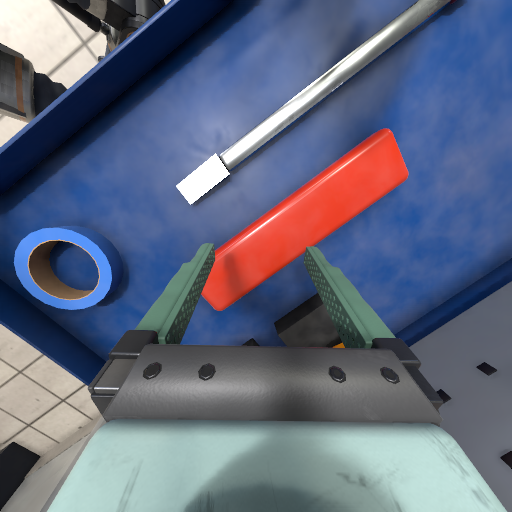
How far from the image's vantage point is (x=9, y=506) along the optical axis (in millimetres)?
1045

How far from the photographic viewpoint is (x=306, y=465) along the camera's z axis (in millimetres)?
36

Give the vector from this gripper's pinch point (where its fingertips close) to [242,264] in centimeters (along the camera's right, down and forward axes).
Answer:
(-2.0, 1.3, 6.1)

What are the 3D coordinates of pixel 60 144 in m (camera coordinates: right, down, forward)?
(-0.213, -0.122, 0.202)

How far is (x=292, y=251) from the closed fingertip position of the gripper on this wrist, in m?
0.08

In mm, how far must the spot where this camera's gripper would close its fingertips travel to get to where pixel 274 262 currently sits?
68

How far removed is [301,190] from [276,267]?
0.10 meters

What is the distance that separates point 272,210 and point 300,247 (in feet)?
0.19

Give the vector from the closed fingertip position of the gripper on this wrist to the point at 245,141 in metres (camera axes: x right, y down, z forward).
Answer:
(-0.016, -0.128, 0.043)

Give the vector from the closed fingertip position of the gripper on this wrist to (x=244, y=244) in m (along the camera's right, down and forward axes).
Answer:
(-0.017, -0.011, 0.055)

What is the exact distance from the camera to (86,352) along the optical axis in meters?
0.26

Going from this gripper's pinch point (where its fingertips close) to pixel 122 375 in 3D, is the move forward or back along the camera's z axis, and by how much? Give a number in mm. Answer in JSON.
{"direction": "back", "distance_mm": 110}

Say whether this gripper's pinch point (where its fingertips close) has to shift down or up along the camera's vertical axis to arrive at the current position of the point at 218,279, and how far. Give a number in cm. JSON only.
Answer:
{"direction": "down", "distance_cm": 3.2}

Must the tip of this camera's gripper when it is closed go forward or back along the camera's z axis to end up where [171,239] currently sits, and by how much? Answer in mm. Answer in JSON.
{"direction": "forward", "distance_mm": 73}

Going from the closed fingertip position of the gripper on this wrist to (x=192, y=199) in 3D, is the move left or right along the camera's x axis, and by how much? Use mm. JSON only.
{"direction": "left", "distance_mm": 81}

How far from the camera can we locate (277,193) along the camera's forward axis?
24.1cm

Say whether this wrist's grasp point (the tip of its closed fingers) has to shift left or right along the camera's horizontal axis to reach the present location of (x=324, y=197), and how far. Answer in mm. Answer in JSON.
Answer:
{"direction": "right", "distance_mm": 77}

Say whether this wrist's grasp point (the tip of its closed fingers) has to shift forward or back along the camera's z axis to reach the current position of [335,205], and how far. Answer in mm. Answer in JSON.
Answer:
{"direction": "forward", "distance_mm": 54}

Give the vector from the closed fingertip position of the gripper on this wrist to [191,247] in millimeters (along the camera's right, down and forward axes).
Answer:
(-89, -9, 78)

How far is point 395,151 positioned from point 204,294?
28.3cm
